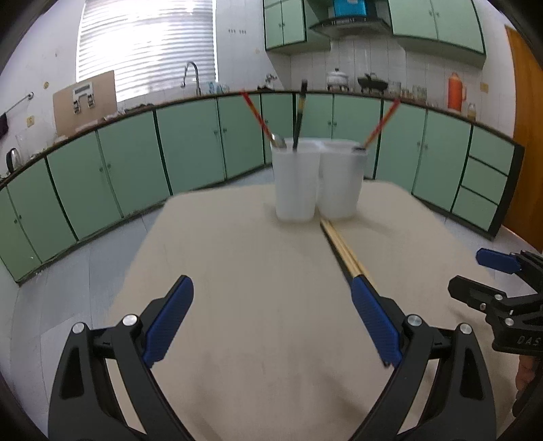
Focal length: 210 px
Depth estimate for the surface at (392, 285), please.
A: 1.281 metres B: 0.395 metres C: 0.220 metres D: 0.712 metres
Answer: C
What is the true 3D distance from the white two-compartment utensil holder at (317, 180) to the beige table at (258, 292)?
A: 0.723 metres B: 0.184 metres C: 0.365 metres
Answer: B
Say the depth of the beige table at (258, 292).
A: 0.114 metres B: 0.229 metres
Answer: B
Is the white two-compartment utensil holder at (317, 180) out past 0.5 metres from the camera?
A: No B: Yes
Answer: A
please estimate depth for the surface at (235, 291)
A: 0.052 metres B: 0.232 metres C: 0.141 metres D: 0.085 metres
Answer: B
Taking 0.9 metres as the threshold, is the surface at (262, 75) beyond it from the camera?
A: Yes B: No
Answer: A
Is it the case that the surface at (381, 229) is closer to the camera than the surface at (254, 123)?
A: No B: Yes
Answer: B
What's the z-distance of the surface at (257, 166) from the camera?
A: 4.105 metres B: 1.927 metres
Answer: B
